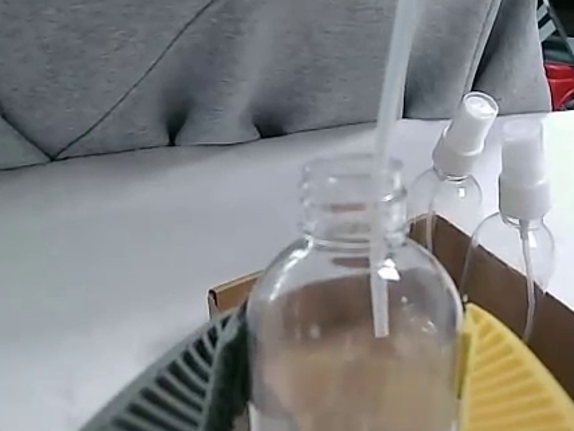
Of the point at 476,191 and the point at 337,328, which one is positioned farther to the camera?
the point at 476,191

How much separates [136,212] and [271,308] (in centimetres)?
35.8

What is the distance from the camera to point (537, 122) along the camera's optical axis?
0.568m

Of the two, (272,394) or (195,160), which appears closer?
(272,394)

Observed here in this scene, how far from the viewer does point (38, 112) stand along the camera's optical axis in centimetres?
41.1

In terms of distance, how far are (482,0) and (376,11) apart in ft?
0.316

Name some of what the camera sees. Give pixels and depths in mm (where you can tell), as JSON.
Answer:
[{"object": "clear bottle", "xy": [352, 368]}, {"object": "grey cushion", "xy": [162, 19], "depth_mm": 357}, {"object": "box", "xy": [570, 340], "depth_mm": 298}]

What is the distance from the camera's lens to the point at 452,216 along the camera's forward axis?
0.325 meters

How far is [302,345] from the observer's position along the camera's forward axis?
11.4 centimetres

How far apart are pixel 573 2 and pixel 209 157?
1575 millimetres

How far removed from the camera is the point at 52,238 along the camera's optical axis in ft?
1.429

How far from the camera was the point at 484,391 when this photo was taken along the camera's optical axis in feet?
0.359

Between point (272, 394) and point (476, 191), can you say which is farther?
point (476, 191)

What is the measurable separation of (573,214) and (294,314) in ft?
1.327

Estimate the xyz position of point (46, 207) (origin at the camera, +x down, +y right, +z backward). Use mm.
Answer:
(-6, -178, -462)

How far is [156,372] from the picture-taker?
10.9 cm

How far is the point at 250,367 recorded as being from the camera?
4.86 inches

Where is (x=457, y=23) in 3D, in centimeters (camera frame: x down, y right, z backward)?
(-14.9, 13.3, -45.8)
